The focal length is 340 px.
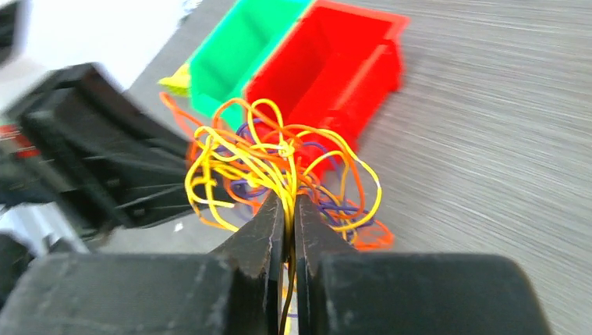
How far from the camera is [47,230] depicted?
1.740 feet

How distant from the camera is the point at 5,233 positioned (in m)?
0.376

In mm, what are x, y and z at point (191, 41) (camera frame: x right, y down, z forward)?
(-191, -229, 609)

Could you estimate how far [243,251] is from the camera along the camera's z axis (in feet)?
0.272

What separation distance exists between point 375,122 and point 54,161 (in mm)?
299

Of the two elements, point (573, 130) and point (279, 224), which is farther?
point (573, 130)

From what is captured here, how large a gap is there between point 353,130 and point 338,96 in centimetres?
7.6

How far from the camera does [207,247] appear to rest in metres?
0.398

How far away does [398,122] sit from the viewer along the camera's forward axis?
1.204ft

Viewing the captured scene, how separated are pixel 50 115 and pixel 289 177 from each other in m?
0.129

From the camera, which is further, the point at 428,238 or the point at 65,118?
the point at 428,238

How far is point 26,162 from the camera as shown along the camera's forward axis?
0.180 meters

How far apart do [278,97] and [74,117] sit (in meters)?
0.250

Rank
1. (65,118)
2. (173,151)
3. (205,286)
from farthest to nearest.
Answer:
(173,151) → (65,118) → (205,286)

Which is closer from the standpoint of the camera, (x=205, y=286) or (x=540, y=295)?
(x=205, y=286)

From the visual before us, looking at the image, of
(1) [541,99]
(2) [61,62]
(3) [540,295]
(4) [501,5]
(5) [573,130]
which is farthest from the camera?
(2) [61,62]

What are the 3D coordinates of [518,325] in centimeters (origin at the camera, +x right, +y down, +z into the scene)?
(2.0, 1.4, 3.1)

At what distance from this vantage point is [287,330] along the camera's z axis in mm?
319

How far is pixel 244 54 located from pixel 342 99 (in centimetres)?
23.4

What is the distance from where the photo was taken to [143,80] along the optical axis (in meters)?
0.619

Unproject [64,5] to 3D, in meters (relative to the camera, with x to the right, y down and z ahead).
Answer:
(-0.393, -0.275, 0.562)

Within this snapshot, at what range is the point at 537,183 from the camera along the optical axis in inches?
11.27

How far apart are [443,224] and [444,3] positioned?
0.920 ft
